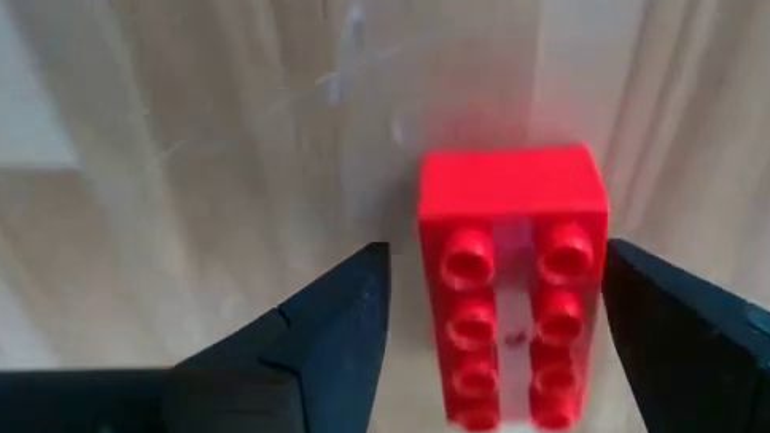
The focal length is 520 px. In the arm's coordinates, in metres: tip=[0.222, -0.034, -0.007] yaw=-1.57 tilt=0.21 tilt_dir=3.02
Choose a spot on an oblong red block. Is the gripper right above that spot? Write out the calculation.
Oblong red block: at (509, 285)
Spot straight below the gripper: (502, 262)
Offset right in the picture ~ 0.000 m
Offset up in the picture ~ 0.006 m, ignoring height (the point only appears below the landing spot because of the viewpoint)
Picture right, in the arm's axes = (cos(yaw), sin(yaw)) = (cos(-1.57), sin(-1.57)) = (0.001, -1.000)
Picture up, in the arm's axes = (-sin(yaw), cos(yaw)) = (1.000, 0.001)
Move = offset right * picture right + offset up * picture up = 0.000 * (0.001, -1.000) + 0.006 * (1.000, 0.001) = (0.006, 0.000) m
Goal = tip + move = (0.222, -0.034) + (0.006, 0.000) = (0.228, -0.034) m
Distance to move = sqrt(0.006**2 + 0.000**2) = 0.006 m
Lined up (within 0.02 m)? 0.006 < 0.02, so yes
